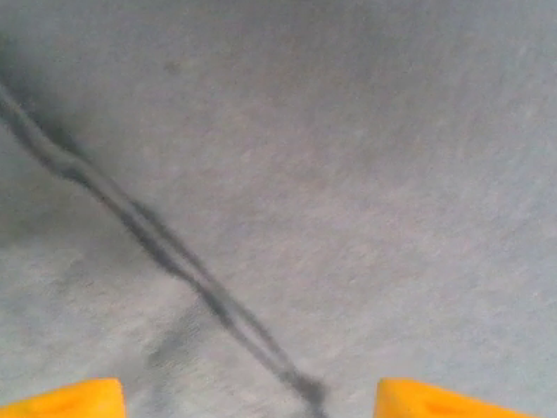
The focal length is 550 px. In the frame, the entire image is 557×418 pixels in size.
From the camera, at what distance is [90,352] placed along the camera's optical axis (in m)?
0.12

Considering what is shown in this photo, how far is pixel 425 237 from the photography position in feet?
0.45

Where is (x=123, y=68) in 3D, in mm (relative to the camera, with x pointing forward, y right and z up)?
(101, -29, 26)

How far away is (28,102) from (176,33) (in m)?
0.03

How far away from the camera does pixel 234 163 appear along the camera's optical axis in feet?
0.38

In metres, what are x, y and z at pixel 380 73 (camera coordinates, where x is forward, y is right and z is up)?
(0.115, 0.021, 0.028)

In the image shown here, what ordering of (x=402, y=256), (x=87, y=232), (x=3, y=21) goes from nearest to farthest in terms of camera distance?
(x=3, y=21) → (x=87, y=232) → (x=402, y=256)

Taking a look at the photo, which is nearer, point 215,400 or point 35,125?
point 35,125

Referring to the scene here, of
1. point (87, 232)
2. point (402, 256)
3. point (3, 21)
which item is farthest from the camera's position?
point (402, 256)

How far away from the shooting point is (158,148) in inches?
4.31

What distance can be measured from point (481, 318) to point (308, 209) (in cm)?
6.3

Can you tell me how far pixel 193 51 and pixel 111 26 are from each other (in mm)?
16

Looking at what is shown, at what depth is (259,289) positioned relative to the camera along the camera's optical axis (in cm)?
13.0

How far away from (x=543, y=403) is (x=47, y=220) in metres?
0.15

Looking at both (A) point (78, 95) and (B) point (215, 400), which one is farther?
(B) point (215, 400)

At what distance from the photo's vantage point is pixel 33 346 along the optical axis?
0.395 ft

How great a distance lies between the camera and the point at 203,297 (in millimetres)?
127

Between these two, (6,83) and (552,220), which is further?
(552,220)

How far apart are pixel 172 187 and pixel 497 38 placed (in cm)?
7.5

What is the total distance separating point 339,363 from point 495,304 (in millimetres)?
45

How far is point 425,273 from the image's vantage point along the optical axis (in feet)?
0.46

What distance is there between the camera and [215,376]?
0.450 ft

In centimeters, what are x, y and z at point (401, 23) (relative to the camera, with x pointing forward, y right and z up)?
(11.2, 2.5, 3.7)
